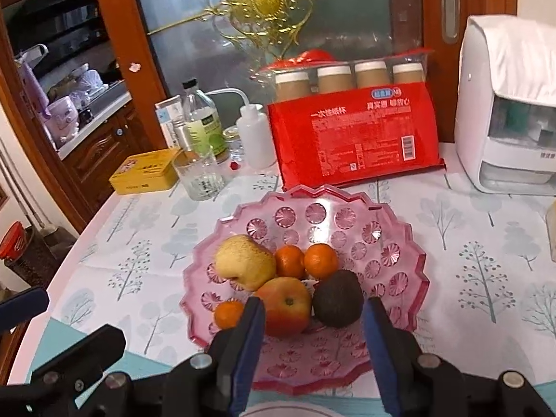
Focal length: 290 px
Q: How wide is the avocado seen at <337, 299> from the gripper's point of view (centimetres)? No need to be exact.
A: about 6 centimetres
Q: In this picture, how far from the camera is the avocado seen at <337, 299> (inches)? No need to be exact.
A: about 12 inches
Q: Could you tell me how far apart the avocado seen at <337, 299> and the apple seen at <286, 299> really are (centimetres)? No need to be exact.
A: about 5 centimetres
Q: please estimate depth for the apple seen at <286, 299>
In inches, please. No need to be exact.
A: about 12 inches
